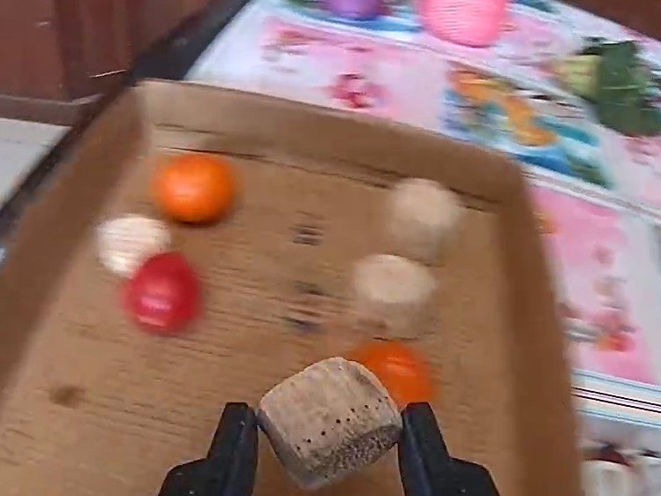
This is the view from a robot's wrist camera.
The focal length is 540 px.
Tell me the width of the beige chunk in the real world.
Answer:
2.8 cm
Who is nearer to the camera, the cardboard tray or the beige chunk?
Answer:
the beige chunk
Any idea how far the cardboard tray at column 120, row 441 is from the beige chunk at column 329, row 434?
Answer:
9.8 cm
